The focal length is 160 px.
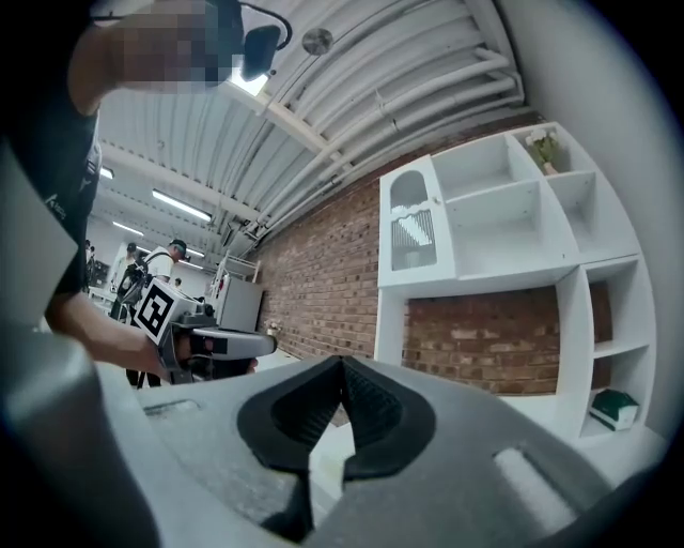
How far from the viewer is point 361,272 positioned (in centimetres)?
118.3

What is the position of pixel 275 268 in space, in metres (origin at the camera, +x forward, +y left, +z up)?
(2.391, 1.024, 0.076)

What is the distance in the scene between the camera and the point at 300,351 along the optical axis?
1382mm

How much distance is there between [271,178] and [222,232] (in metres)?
2.823

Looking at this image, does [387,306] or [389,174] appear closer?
[387,306]

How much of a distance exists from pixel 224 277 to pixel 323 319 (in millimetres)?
1766

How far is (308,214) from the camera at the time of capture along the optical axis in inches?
86.40

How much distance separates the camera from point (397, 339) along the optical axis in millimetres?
710

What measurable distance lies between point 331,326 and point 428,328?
2.352 ft

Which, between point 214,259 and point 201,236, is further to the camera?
point 214,259

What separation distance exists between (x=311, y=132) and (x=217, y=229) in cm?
382.3

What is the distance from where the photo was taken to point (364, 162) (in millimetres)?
1389

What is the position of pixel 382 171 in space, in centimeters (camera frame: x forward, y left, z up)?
(138.7, -39.6, 98.2)

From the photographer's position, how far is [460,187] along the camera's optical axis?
0.745m

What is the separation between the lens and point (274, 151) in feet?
5.518

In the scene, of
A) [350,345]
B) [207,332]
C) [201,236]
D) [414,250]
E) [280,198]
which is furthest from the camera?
[201,236]

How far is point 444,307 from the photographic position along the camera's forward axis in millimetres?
723
